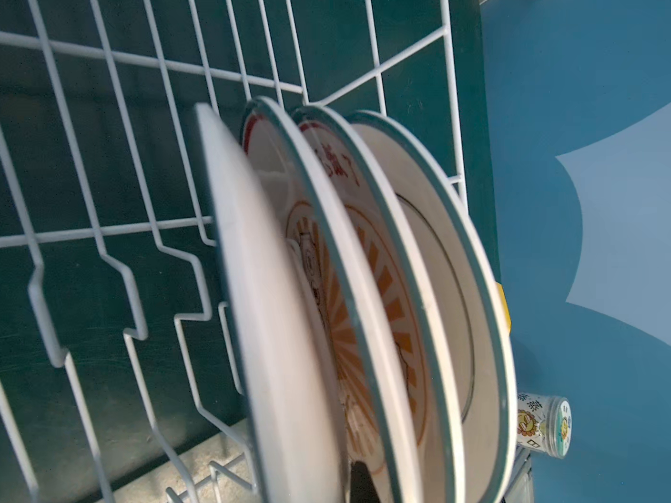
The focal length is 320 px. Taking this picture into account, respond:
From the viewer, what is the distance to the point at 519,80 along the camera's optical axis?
536mm

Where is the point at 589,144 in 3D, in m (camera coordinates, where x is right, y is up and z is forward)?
(0.363, 0.138, 0.487)

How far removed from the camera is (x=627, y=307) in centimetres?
47.3

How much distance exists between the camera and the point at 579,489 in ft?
1.772

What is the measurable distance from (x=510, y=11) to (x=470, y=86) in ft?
0.452

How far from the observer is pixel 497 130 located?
56.2 cm

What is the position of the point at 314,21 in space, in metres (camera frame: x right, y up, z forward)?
(-0.018, 0.173, 0.289)

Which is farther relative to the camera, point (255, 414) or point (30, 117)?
point (30, 117)

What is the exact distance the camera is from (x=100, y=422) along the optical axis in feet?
0.535

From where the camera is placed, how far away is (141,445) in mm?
174

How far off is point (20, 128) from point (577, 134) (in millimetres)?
611

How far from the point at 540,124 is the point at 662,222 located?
205 mm

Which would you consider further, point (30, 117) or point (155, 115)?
point (155, 115)

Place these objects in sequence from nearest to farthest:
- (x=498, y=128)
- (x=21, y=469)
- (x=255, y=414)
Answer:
(x=255, y=414), (x=21, y=469), (x=498, y=128)

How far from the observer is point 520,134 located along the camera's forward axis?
54.3 centimetres

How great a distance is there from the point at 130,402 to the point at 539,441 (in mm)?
535

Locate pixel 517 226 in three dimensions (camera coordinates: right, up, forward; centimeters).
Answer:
(31.1, 3.5, 56.1)

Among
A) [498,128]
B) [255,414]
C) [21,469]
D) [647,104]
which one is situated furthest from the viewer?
[498,128]

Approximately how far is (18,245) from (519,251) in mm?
626

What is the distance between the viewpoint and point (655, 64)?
0.436 metres

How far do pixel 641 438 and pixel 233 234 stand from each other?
2.296 feet

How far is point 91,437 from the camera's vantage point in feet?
0.520
